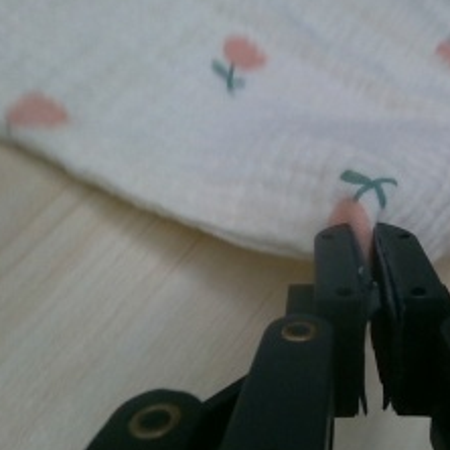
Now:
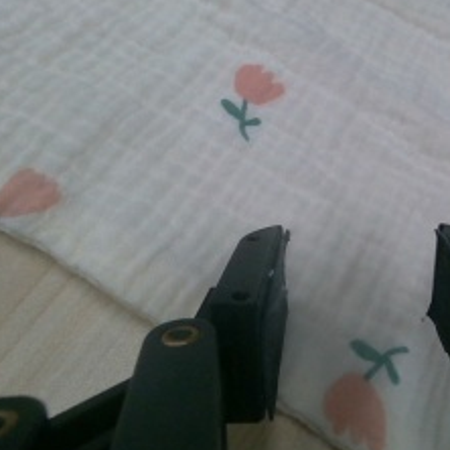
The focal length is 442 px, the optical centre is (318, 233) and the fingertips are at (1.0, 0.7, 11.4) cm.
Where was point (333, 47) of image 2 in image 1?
[308, 34]
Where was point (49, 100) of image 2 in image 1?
[57, 39]
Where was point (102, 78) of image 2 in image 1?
[106, 28]
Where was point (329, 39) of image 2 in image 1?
[305, 27]
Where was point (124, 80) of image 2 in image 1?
[127, 33]
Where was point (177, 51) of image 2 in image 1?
[174, 17]
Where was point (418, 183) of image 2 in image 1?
[378, 145]
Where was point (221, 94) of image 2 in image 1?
[212, 55]
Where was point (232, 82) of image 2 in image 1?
[221, 47]
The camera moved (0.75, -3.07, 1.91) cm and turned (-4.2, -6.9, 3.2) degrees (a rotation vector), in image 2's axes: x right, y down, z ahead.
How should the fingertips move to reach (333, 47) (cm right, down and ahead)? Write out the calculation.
In image 1: (308, 34)
Lens distortion: small
With the camera's turn undone = (308, 34) rotated by (4.2, 6.9, -3.2) degrees = (349, -8)
Disparity in y = -8 - 47 = -55 px
Pixels from centre = -8 - 233 = -241 px
Depth = (focal length × move down - pixels from centre × move ahead) / disparity = (442 × (-3.07) - (-241) × 1.91) / (-55) = (-1356.94 - (-460.31)) / (-55) = -896.63 / (-55) = 16.3 cm
Right of the camera = (x - centre x) × depth / focal length = (333 - 318) × 16.3 / 442 = 0.6 cm
Down from the camera = (y - centre y) × depth / focal length = (47 - 233) × 16.3 / 442 = -6.9 cm
Offset = (right, down, depth) - fingertips = (0.6, -6.9, 16.3) - (1.0, 0.7, 11.4) = (-0.4, -7.6, 4.9) cm
Between the fingers? no
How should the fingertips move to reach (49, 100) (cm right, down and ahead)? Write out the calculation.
In image 1: (57, 39)
Lens distortion: small
With the camera's turn undone = (57, 39) rotated by (4.2, 6.9, -3.2) degrees = (106, 26)
Disparity in y = 26 - 100 = -74 px
Pixels from centre = 26 - 233 = -207 px
Depth = (focal length × move down - pixels from centre × move ahead) / disparity = (442 × (-3.07) - (-207) × 1.91) / (-74) = (-1356.94 - (-395.37)) / (-74) = -961.57 / (-74) = 13.0 cm
Right of the camera = (x - centre x) × depth / focal length = (49 - 318) × 13.0 / 442 = -7.9 cm
Down from the camera = (y - centre y) × depth / focal length = (100 - 233) × 13.0 / 442 = -3.9 cm
Offset = (right, down, depth) - fingertips = (-7.9, -3.9, 13.0) - (1.0, 0.7, 11.4) = (-8.9, -4.6, 1.6) cm
Between the fingers? no
